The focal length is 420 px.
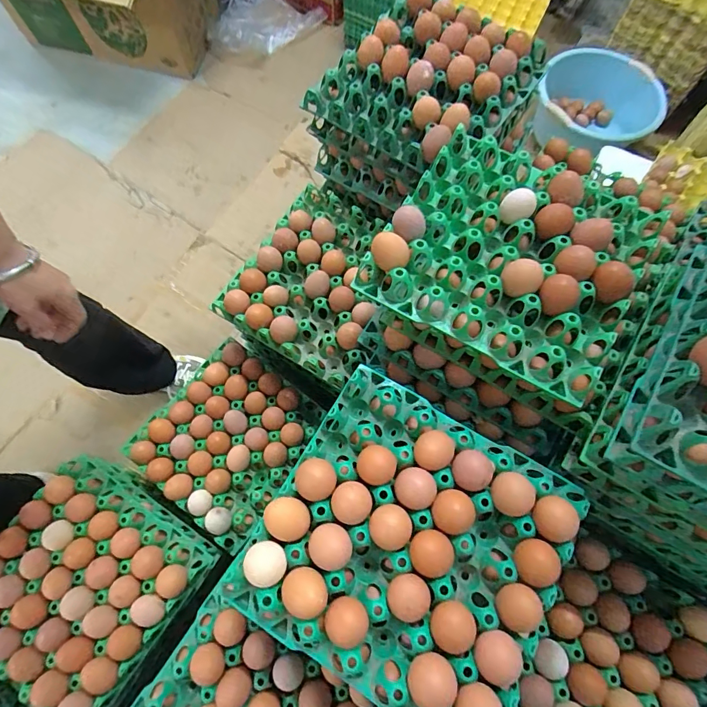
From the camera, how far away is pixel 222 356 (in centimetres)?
78.4

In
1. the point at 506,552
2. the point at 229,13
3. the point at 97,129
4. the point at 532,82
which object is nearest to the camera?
the point at 506,552

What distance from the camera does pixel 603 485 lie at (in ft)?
1.509

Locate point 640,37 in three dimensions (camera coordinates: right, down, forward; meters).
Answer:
(0.747, -0.821, 1.084)

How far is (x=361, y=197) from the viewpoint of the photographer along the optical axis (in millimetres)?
729

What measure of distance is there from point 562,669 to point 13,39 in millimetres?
2098

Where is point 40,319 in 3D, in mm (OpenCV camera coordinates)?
(-327, -35, 436)

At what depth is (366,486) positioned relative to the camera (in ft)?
1.407

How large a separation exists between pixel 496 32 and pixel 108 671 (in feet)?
3.422

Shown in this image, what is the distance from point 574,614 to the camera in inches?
20.21

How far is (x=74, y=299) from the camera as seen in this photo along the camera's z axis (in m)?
0.467

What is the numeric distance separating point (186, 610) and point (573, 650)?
540mm

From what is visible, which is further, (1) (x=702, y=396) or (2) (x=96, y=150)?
(2) (x=96, y=150)

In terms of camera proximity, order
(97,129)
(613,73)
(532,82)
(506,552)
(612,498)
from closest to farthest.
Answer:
(506,552) < (612,498) < (532,82) < (613,73) < (97,129)

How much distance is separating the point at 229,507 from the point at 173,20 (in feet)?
4.674

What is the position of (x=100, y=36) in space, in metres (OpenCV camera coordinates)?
(-0.789, -0.989, 1.301)

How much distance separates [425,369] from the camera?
21.05 inches

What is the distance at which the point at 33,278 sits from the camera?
0.413m

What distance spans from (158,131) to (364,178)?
0.908 meters

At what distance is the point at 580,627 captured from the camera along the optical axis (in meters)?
0.509

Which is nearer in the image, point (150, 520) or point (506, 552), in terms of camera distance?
point (506, 552)

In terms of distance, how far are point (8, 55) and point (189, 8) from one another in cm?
61.9

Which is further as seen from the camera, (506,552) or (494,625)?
(506,552)
